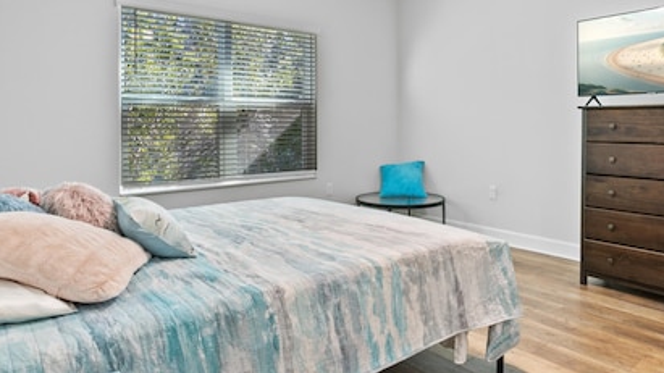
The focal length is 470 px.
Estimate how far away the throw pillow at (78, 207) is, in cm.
184.5
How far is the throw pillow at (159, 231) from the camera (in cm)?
182.3
